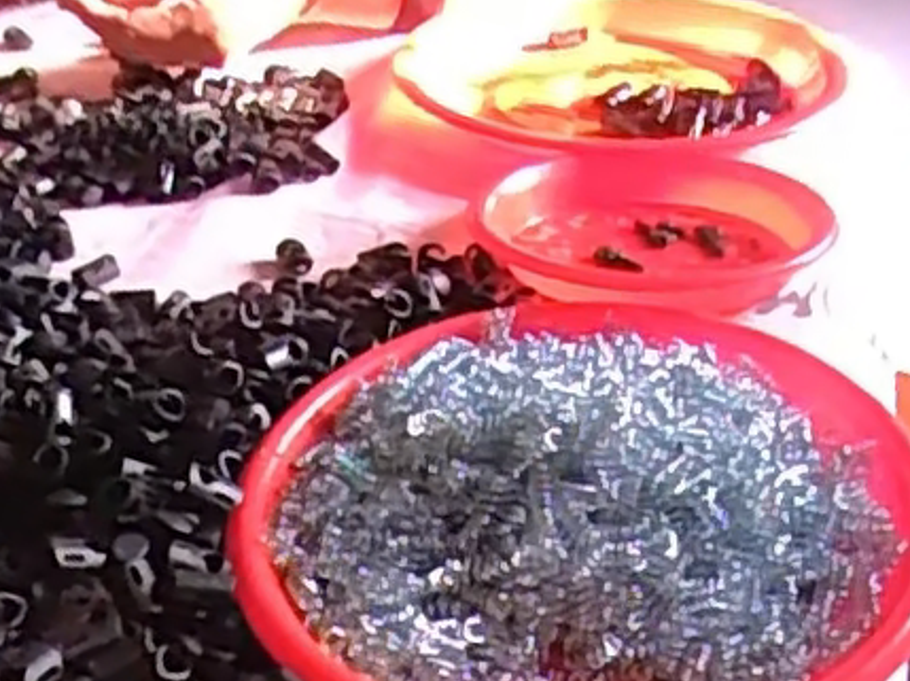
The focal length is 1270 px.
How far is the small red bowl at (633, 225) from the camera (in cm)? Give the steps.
Endpoints: (474, 209), (833, 246)
Physical size: about 16.9 cm
Size in the image = sqrt((833 - 474)^2 + (246 - 209)^2) = 361 px
Distance from the camera = focal length * physical size / size in the image = 1270 * 16.9 / 361 = 59.5 cm
